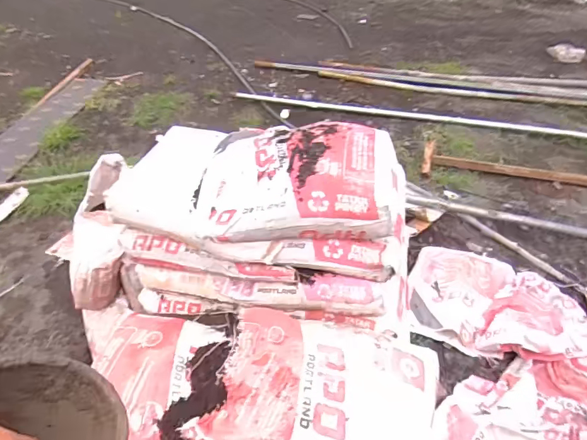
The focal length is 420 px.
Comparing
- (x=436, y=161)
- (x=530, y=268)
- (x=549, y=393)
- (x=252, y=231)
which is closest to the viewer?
(x=252, y=231)

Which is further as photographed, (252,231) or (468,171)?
(468,171)

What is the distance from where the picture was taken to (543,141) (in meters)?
2.15

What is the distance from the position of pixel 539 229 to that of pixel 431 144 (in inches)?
29.01

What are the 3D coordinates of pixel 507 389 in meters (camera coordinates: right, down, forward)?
(0.682, 0.541, 1.330)

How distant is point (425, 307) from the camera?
1561 mm

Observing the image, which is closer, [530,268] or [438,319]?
[438,319]

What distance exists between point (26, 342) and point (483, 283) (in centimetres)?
174.1

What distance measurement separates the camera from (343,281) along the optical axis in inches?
37.76

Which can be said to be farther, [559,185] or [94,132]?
[94,132]

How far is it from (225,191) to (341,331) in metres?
0.42

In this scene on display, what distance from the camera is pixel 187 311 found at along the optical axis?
3.728 ft

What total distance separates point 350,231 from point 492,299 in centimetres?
95.1

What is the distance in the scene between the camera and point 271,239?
903 millimetres

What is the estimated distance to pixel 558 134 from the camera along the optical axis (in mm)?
2093

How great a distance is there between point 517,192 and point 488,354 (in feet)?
3.08

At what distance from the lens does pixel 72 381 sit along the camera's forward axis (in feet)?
1.72

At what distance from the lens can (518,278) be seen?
156.6 cm

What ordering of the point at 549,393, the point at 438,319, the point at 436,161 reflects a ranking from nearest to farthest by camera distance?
the point at 549,393, the point at 438,319, the point at 436,161

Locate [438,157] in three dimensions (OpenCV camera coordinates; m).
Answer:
(0.757, -0.327, 2.168)

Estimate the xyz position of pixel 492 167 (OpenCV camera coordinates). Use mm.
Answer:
(966, -253, 2020)

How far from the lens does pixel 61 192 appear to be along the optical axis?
2181 mm

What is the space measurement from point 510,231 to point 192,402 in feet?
4.76
